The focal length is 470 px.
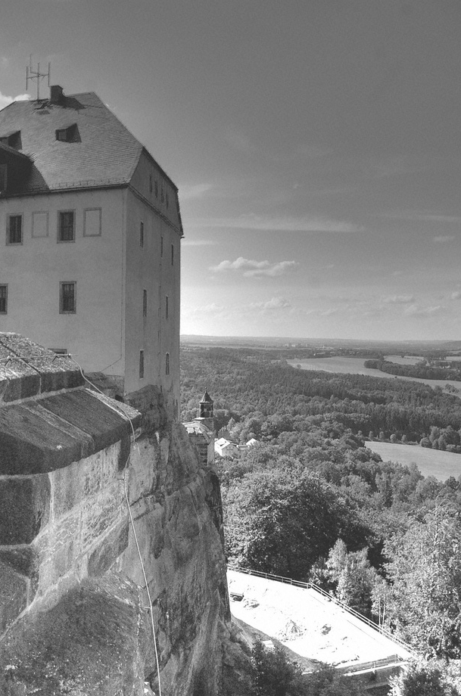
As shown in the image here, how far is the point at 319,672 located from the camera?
17155 millimetres

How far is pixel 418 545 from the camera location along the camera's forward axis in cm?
2931

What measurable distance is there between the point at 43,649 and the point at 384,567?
41.2 m

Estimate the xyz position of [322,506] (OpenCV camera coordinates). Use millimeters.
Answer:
(8845, 15220, 45242)

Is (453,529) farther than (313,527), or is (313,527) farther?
(313,527)

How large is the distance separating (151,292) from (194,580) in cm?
1143

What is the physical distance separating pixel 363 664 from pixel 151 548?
15092mm

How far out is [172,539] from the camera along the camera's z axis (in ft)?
50.2

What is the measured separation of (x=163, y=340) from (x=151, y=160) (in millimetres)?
7806

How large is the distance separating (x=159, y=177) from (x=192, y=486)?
44.2ft

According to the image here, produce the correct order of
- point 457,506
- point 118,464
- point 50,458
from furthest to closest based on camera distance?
1. point 457,506
2. point 118,464
3. point 50,458

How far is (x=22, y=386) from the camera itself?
8.85 feet

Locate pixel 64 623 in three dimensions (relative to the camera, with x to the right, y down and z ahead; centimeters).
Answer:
(-83, 138, 234)

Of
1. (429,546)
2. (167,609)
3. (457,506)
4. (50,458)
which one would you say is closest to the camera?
(50,458)

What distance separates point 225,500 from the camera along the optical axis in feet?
153

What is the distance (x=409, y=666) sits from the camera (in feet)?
69.9

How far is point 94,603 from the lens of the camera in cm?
260

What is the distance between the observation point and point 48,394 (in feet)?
9.87

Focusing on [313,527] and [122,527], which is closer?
[122,527]

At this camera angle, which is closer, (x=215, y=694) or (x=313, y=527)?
(x=215, y=694)

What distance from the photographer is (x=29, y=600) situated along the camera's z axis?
2.23 m

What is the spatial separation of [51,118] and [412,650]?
31778mm

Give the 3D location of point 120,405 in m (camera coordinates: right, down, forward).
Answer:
(-0.87, 0.46, 3.72)
